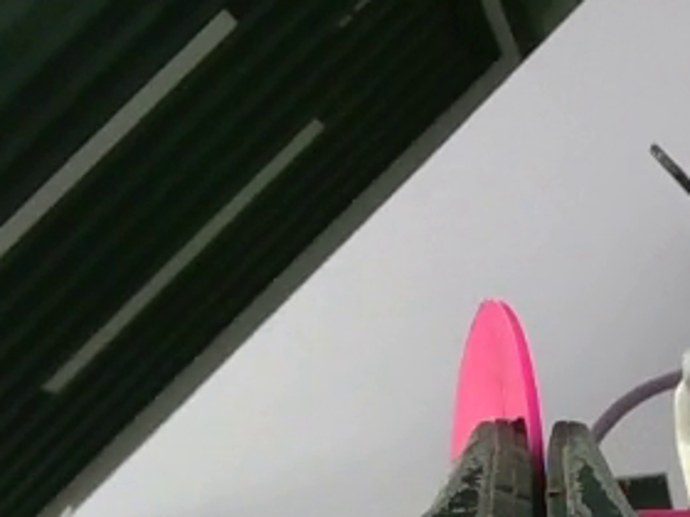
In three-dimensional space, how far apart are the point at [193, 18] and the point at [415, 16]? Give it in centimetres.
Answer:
That's roughly 82.3 centimetres.
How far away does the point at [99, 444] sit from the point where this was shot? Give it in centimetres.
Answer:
The point at [99, 444] sits about 366.7 centimetres away.
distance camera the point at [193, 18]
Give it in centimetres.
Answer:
249.2 centimetres or so.
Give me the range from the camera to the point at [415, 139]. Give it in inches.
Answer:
Estimated at 142.0 inches.
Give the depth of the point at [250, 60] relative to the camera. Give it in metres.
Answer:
Approximately 2.755 metres.
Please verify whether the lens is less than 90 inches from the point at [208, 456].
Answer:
Yes.
